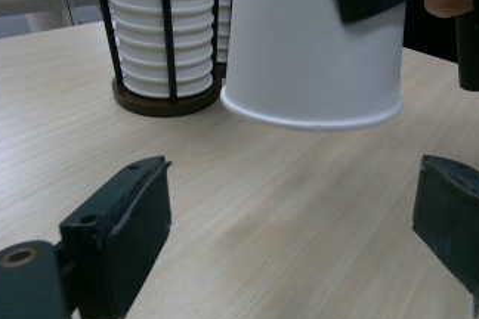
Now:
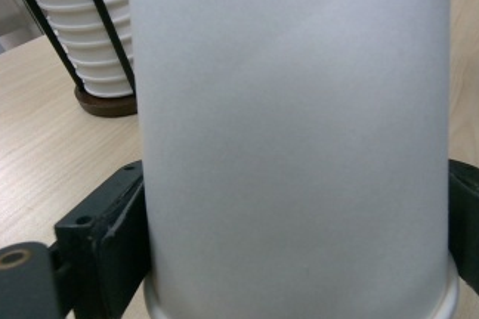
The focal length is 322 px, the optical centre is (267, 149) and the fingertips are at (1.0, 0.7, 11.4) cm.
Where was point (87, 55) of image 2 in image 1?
[137, 53]
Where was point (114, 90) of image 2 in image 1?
[152, 91]
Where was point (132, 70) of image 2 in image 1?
[176, 76]
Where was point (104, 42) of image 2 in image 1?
[158, 45]
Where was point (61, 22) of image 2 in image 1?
[123, 18]
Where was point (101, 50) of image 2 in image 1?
[152, 52]
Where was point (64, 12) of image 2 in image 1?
[129, 10]
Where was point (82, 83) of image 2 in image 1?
[121, 76]
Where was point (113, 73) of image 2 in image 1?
[156, 74]
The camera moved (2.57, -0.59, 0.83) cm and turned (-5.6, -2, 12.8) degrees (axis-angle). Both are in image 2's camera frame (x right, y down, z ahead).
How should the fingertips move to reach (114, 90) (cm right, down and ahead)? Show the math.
Same point in image 1: (152, 91)
Lens distortion: small
Without the rotation = (152, 91) rotated by (5.6, 2, -12.8) degrees = (149, 85)
Shift in x = 149 − 114 = 35 px
Pixels from centre = 149 − 267 = -118 px
Depth = (focal length × move right − pixels from centre × move ahead) ÷ shift = (322 × 2.57 − (-118) × 0.83) ÷ 35 = (827.54 − (-97.94)) ÷ 35 = 925.48 ÷ 35 = 26.4 cm
Right of the camera = (x − centre x) × depth ÷ focal length = (114 − 267) × 26.4 ÷ 322 = -12.5 cm
Down from the camera = (y − centre y) × depth ÷ focal length = (90 − 149) × 26.4 ÷ 322 = -4.8 cm
Offset = (right, down, depth) − fingertips = (-12.5, -4.8, 26.4) − (1.0, 0.7, 11.4) = (-13.5, -5.5, 15.0) cm
Between the fingers? no
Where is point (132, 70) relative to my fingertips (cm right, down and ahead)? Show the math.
Same point in image 1: (176, 76)
Lens distortion: small
Without the rotation = (176, 76) rotated by (5.6, 2, -12.8) degrees = (168, 65)
Shift in x = 168 − 132 = 36 px
Pixels from centre = 168 − 267 = -99 px
Depth = (focal length × move right − pixels from centre × move ahead) ÷ shift = (322 × 2.57 − (-99) × 0.83) ÷ 36 = (827.54 − (-82.17)) ÷ 36 = 909.71 ÷ 36 = 25.3 cm
Right of the camera = (x − centre x) × depth ÷ focal length = (132 − 267) × 25.3 ÷ 322 = -10.6 cm
Down from the camera = (y − centre y) × depth ÷ focal length = (70 − 149) × 25.3 ÷ 322 = -6.2 cm
Offset = (right, down, depth) − fingertips = (-10.6, -6.2, 25.3) − (1.0, 0.7, 11.4) = (-11.6, -6.9, 13.9) cm
Between the fingers? no
